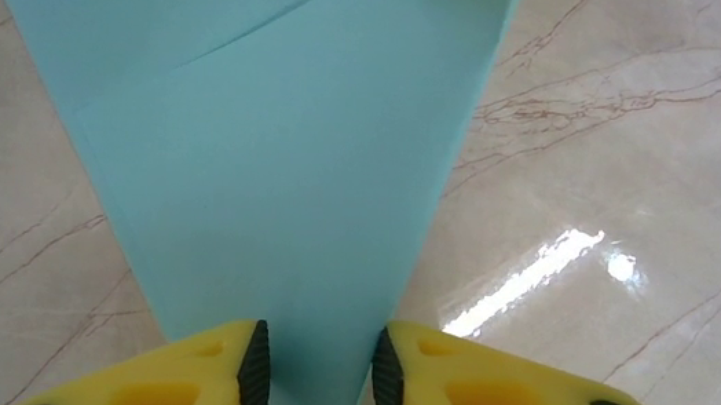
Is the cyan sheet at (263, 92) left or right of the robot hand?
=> It's left for the cyan sheet at (263, 92).
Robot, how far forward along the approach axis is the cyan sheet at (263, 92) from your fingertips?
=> About 1in.
